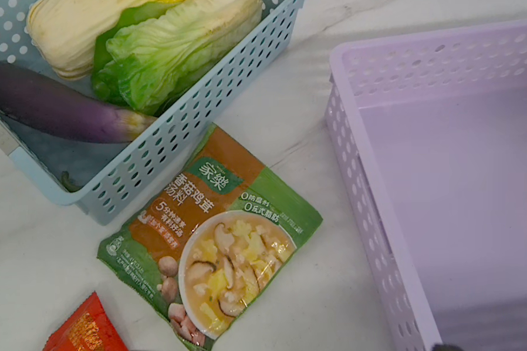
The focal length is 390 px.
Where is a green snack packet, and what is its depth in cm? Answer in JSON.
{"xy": [203, 247], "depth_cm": 32.3}
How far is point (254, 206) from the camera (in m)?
0.335
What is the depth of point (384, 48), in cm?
32.7
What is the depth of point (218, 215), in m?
0.334
